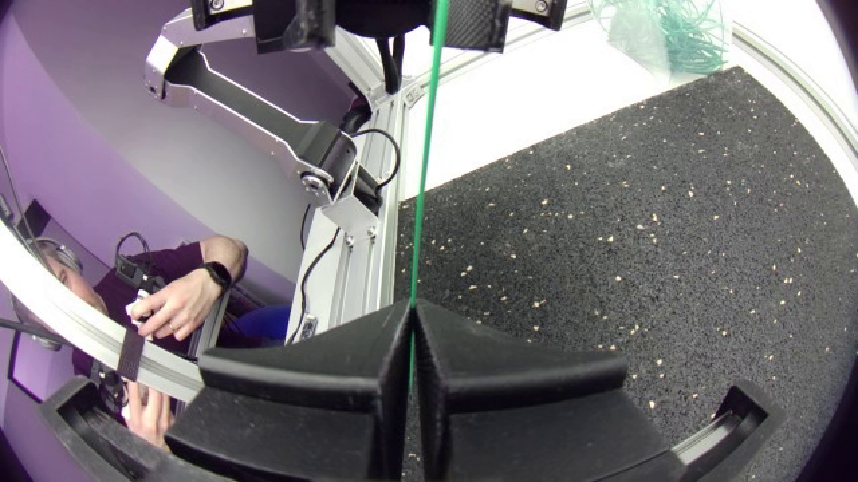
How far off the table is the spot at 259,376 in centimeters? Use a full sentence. Relative to the table, the height of the spot at 259,376 is 22.6 centimeters.
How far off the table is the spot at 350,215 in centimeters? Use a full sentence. Measured up from the table, the spot at 350,215 is at 5.9 centimeters.
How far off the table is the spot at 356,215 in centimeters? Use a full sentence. The spot at 356,215 is 5.4 centimeters above the table.
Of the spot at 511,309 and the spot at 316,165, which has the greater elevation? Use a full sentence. The one that's higher is the spot at 316,165.
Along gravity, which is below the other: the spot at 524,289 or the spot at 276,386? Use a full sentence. Of the spot at 524,289 and the spot at 276,386, the spot at 524,289 is lower.
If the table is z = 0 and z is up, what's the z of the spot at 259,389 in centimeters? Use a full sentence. The spot at 259,389 is 22.4 centimeters above the table.
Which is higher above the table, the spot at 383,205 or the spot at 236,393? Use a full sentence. Of the spot at 383,205 and the spot at 236,393, the spot at 236,393 is higher.
